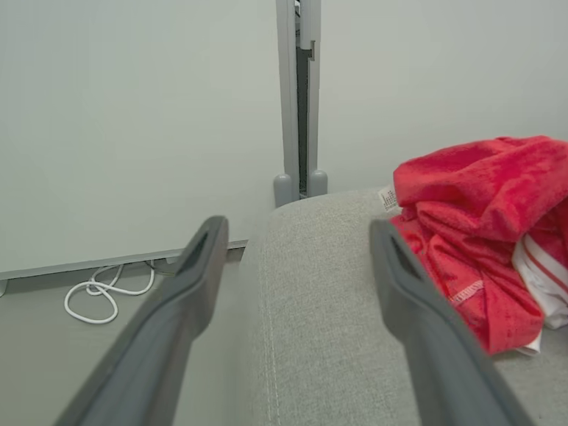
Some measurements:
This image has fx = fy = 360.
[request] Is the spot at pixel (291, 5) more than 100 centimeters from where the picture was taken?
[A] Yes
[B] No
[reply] B
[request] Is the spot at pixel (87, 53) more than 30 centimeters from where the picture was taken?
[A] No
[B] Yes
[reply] B
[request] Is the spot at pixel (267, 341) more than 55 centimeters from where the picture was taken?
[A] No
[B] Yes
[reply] A
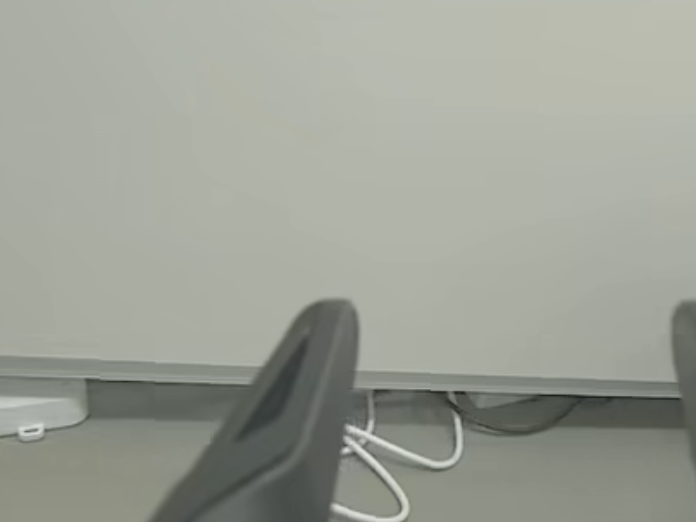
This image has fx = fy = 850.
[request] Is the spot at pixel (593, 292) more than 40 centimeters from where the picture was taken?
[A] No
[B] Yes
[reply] B
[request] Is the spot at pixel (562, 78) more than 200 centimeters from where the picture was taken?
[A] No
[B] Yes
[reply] A
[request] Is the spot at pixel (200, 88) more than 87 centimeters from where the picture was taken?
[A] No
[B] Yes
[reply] A
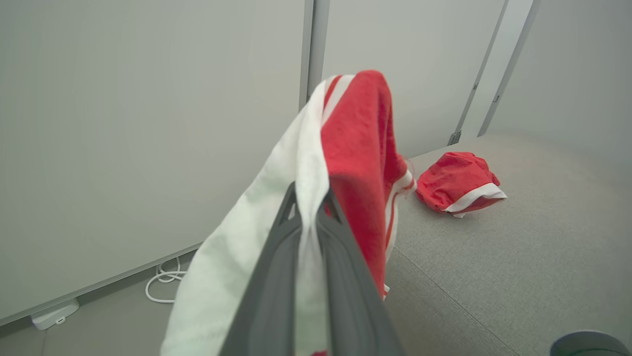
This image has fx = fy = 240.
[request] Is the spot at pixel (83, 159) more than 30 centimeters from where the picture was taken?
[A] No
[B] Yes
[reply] B
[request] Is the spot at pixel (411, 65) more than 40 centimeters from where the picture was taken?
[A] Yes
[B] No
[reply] A
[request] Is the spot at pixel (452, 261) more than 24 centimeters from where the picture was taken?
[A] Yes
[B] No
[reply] A
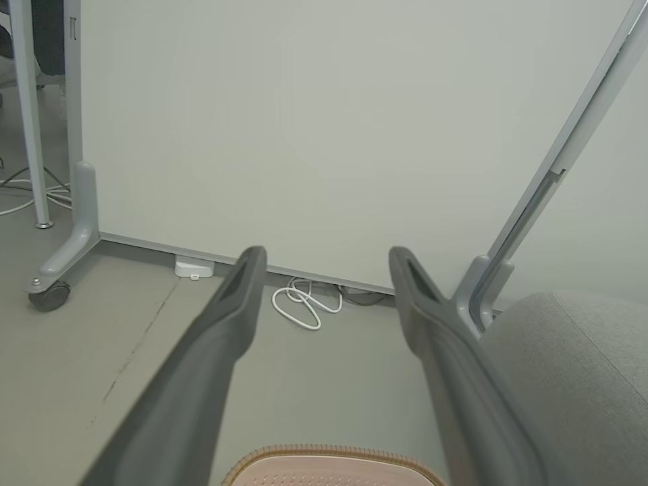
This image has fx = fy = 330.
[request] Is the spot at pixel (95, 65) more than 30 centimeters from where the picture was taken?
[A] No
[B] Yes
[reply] B
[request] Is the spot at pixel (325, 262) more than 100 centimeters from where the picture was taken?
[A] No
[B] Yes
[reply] A
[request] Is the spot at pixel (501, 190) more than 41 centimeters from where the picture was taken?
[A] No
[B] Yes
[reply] B
